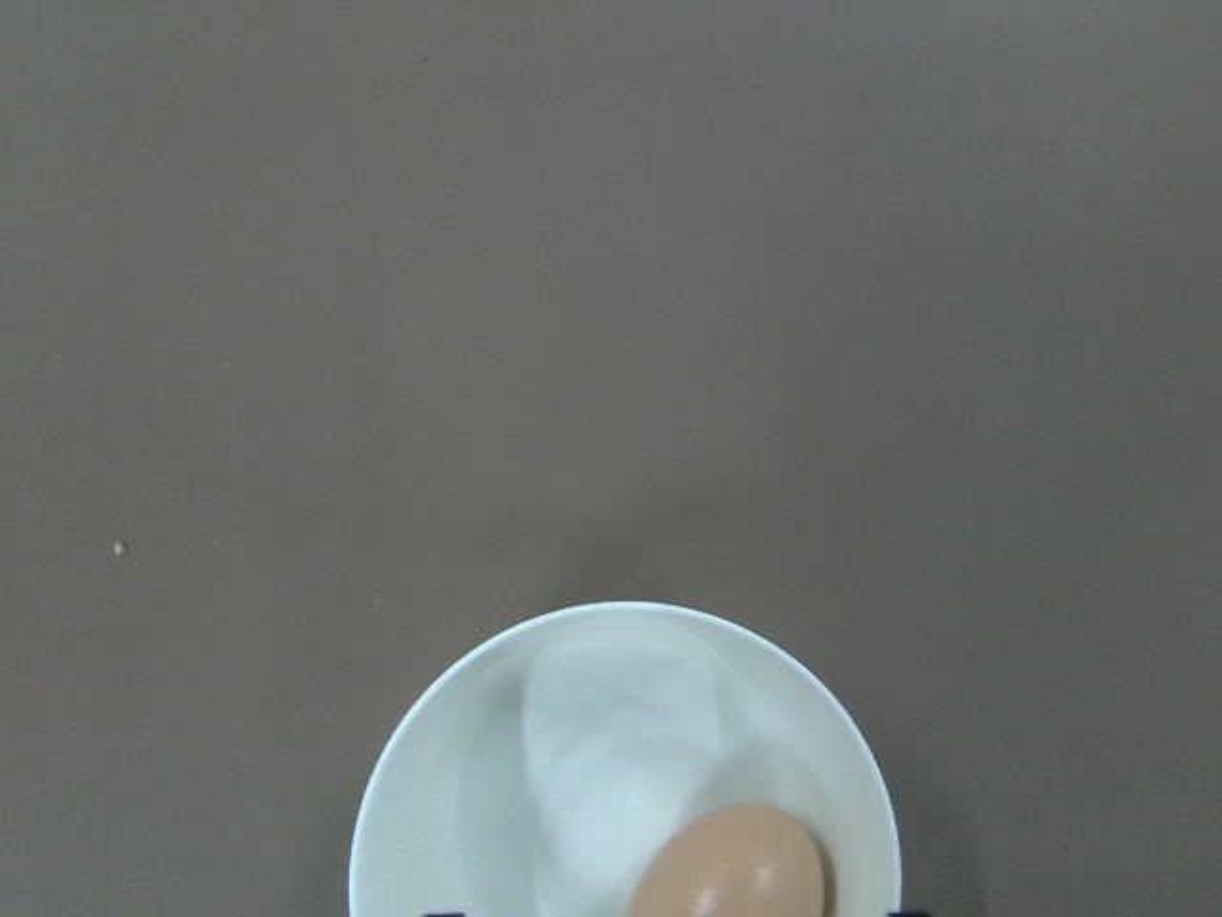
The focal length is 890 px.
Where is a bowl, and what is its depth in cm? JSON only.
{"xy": [573, 765], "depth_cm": 23.5}
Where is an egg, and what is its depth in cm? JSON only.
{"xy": [732, 868], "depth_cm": 21.1}
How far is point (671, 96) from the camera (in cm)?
24.9
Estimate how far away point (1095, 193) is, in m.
0.255
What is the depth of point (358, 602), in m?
0.237
